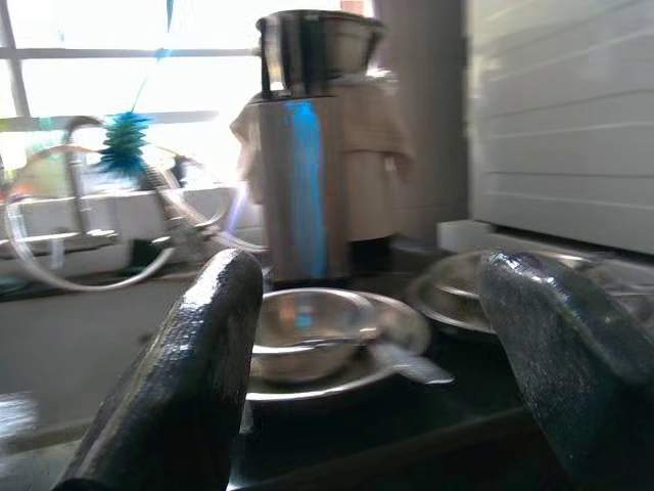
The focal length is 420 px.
Query: Does the point at column 77, row 102 appear closer to the camera than the point at column 92, row 433 in this picture? (Y/N)
Result: N.
Query: is the point at column 589, row 130 closer than 69 centimetres to the camera
(Y/N)
Result: Y.
Query: camera to the point at column 481, row 442 distance pls
Result: About 25.3 centimetres.
Query: Estimate the distance from the camera to the point at column 28, row 454.
Result: About 23.7 centimetres.
